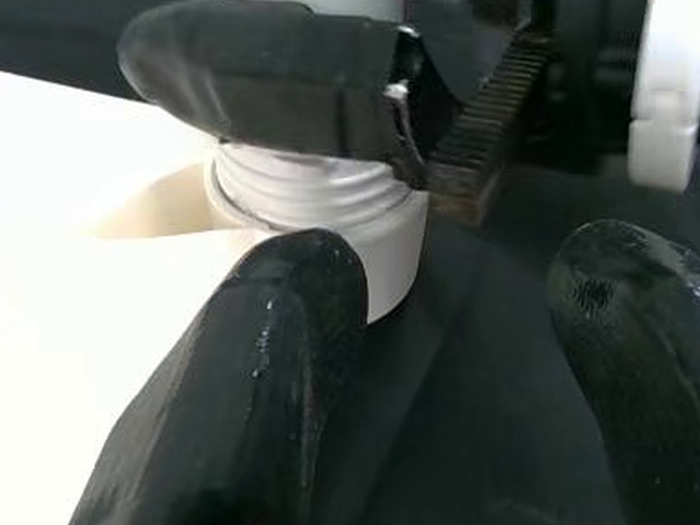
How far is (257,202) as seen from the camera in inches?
5.75

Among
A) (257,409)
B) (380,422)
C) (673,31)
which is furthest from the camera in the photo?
(380,422)

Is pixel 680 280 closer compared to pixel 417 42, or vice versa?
pixel 680 280

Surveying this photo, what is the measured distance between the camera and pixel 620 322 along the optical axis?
0.077 m

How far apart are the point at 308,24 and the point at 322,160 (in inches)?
1.16

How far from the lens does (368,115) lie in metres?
0.108

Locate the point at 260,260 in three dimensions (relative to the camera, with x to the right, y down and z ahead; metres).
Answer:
(-0.010, 0.000, 0.088)

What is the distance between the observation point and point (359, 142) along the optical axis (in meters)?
0.113

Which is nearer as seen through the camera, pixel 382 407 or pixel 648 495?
pixel 648 495

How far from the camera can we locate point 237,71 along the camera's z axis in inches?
4.48

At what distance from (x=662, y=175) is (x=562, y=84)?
21 millimetres

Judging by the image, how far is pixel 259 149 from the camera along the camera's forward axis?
0.136 meters

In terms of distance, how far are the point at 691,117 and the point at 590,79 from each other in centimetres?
1.7

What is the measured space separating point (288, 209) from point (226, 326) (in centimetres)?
7.5

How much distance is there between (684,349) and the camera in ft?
0.214

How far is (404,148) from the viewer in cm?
11.0

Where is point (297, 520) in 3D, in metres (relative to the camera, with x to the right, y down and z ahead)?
(-0.004, 0.022, 0.064)

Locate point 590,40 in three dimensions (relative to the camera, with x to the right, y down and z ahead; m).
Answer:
(0.037, -0.034, 0.109)

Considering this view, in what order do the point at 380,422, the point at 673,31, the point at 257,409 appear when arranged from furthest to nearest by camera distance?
1. the point at 380,422
2. the point at 673,31
3. the point at 257,409

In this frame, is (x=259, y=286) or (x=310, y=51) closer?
(x=259, y=286)

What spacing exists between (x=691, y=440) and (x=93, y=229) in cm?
12.8

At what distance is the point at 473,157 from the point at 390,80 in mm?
16

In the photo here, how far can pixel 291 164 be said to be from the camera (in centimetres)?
13.9
